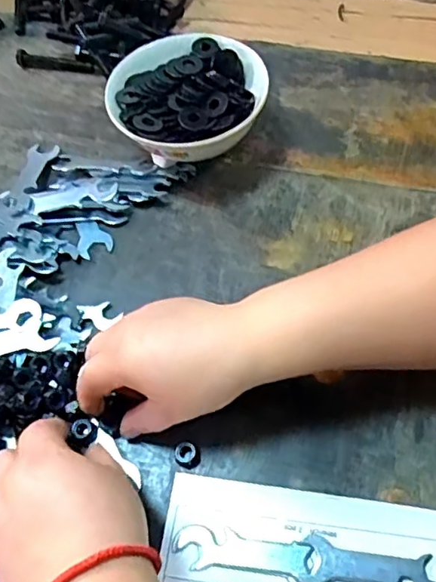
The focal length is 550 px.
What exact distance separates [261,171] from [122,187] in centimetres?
12.6

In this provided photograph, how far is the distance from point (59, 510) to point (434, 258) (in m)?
0.244

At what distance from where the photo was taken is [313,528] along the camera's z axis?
0.348 meters

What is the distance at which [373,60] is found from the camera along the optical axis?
574mm

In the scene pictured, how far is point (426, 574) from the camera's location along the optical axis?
1.064 ft

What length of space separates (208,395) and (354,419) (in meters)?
0.119

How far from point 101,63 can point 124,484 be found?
0.449 meters

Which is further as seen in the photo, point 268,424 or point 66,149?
point 66,149

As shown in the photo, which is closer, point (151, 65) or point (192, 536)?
point (192, 536)

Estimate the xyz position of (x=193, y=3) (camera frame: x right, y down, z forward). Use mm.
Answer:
(-28, -336, 655)

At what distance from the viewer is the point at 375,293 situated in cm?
31.7

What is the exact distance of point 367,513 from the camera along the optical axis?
348mm

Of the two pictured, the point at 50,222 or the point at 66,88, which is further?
the point at 66,88

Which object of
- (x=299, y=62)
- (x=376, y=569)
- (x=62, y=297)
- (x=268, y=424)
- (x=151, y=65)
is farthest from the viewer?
(x=299, y=62)

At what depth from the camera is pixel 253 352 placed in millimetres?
331

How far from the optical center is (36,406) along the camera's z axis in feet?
1.267

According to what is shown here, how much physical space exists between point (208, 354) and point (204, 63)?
11.67 inches

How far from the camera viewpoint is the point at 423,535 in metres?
0.337

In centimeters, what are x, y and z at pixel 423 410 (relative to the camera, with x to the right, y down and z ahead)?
(14.5, 8.4, 38.1)

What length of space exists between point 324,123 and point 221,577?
405mm

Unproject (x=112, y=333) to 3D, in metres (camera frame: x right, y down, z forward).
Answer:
(-0.066, 0.027, 0.356)

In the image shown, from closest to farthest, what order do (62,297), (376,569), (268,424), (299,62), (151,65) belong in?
(376,569), (268,424), (62,297), (151,65), (299,62)

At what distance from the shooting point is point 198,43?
51.1cm
